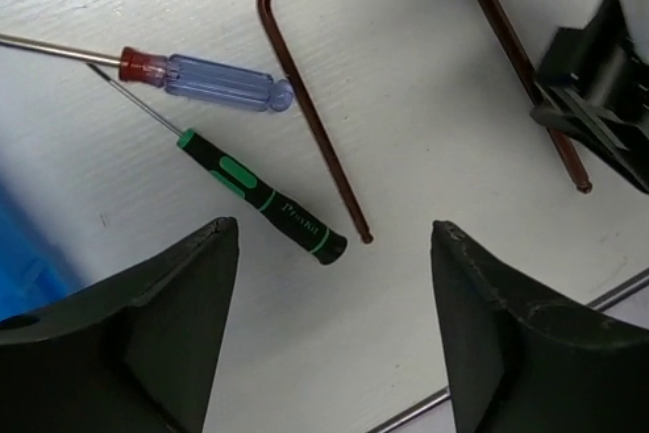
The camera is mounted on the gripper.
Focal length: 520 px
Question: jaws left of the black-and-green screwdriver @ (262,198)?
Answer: no

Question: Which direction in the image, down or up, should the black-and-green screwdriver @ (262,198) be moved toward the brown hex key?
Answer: up

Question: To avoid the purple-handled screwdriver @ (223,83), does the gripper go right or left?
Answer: right

